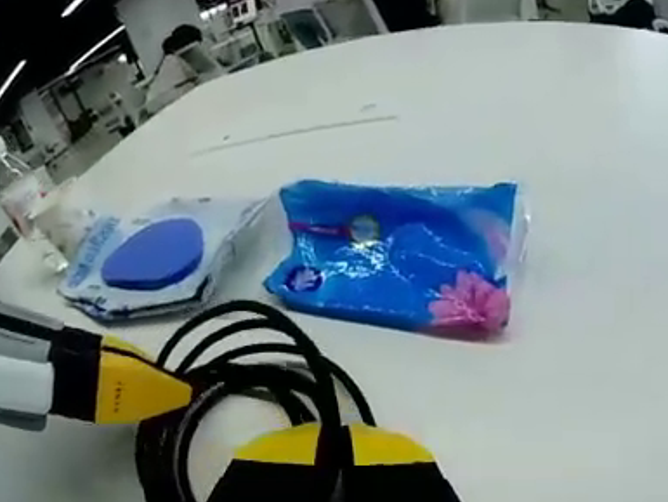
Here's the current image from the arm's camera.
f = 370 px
**Question:** I'm trying to tell which is farther from the camera, the spot at pixel x=130, y=92 or the spot at pixel x=54, y=339. Reply in plain English.
**Answer:** The spot at pixel x=130, y=92 is the more distant one.

**Question:** Range to the spot at pixel x=278, y=101, in centimeters? Reply in plain English.
**Answer:** I'd estimate 53.3 cm.

**Question:** how far between the spot at pixel x=625, y=207 and the spot at pixel x=54, y=339
[centimeters] Reply in plain English.
**Answer:** Just about 30.8 cm.

**Question:** distance from the spot at pixel x=130, y=92 to the spot at pixel x=261, y=77, in centimeters? Reply in plain English.
**Answer:** Roughly 368.1 cm.

**Question:** What's the distance to the spot at pixel x=358, y=330 from the camera position, in centimeters? Reply in plain English.
**Answer:** Looks like 17.3 cm.

